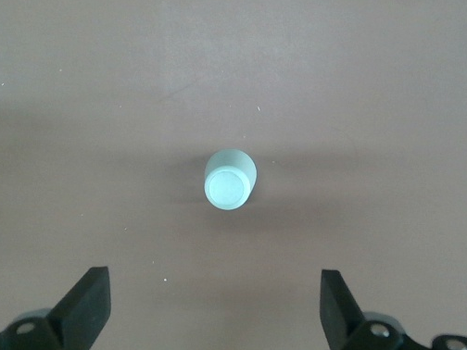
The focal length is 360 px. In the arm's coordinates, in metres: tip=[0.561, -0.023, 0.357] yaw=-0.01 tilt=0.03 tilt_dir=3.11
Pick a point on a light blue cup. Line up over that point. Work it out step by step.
Light blue cup: pixel (231, 170)
Spot straight below the gripper: (238, 169)
Offset right in the image ~ -0.008 m
Offset up in the image ~ -0.002 m
Image right, in the arm's axes = (cos(yaw), sin(yaw)) = (cos(-0.01), sin(-0.01)) = (1.000, -0.010)
Image up, in the arm's axes = (-sin(yaw), cos(yaw)) = (0.010, 1.000)
Move = offset right * image right + offset up * image up = -0.008 * (1.000, -0.010) + (-0.002) * (0.010, 1.000) = (-0.008, -0.002) m
Target = tip + move = (0.561, -0.023) + (-0.008, -0.002) = (0.553, -0.025) m
Length of the move = sqrt((-0.008)**2 + (-0.002)**2) = 0.008 m
Lined up to begin with (within 0.02 m)? 0.008 < 0.02, so yes
